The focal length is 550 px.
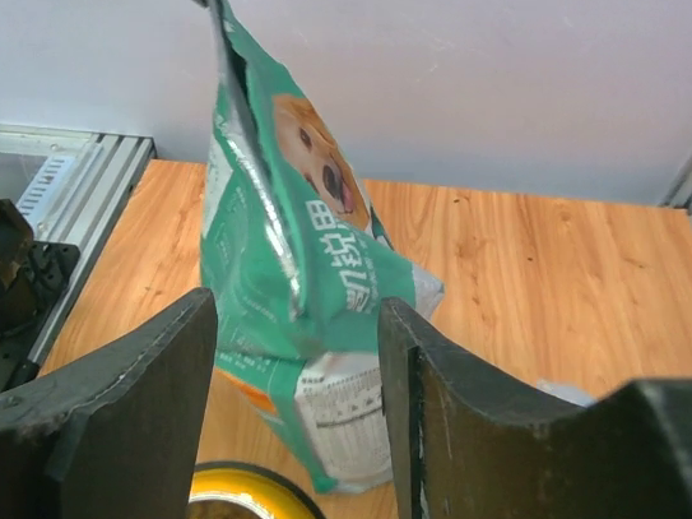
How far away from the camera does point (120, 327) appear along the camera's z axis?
572 millimetres

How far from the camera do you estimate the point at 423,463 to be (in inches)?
3.45

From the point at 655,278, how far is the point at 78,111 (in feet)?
2.522

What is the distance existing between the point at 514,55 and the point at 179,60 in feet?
1.314

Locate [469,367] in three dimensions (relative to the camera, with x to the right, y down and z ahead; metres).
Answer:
(0.021, 0.018, 0.094)

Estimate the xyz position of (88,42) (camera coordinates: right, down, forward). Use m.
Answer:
(-0.323, -0.271, 0.654)

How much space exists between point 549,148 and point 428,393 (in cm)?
68.5

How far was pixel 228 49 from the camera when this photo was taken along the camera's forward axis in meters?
0.274

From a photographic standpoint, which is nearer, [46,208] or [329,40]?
[329,40]

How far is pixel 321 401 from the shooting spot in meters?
0.351

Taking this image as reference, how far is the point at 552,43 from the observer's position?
601 mm

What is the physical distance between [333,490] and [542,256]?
362mm

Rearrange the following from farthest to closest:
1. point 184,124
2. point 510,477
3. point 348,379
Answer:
point 184,124 → point 348,379 → point 510,477

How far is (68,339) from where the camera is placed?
0.559m

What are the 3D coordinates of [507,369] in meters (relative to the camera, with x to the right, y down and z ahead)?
(0.161, 0.109, 0.559)

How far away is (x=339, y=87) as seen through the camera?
0.666 metres

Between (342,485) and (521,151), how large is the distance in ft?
1.548

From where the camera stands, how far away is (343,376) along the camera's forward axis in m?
0.339

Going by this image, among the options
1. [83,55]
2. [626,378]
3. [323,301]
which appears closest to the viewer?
[323,301]

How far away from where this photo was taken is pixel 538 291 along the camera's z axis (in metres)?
0.619

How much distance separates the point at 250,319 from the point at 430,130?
0.480 meters

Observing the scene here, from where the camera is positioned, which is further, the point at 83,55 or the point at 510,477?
the point at 83,55

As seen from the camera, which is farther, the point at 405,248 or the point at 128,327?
the point at 405,248
